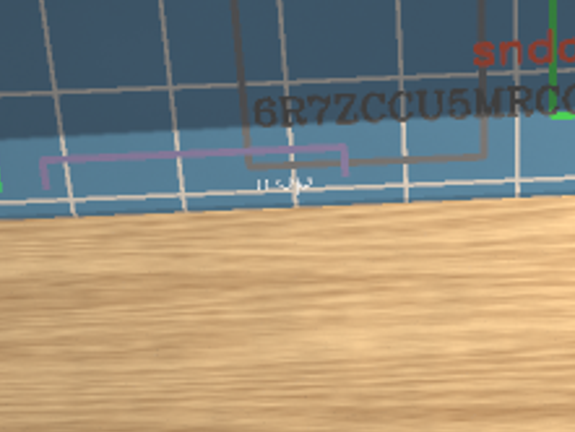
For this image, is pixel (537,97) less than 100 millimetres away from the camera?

no

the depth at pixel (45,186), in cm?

25.4

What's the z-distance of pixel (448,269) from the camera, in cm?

94.7

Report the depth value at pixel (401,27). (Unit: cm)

23.2

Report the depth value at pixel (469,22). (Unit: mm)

230

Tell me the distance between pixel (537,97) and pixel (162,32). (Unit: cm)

8.4

